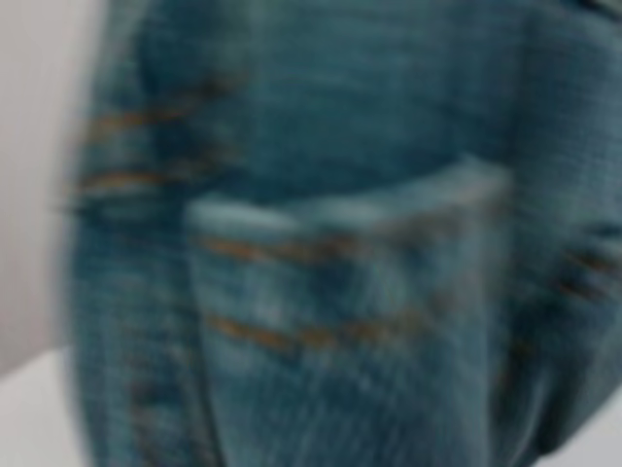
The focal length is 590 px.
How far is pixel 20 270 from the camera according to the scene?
88.1 cm

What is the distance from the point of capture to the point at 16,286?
899 millimetres

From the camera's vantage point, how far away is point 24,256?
867 millimetres

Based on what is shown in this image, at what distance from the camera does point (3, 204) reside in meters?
0.844

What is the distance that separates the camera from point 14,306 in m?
0.916
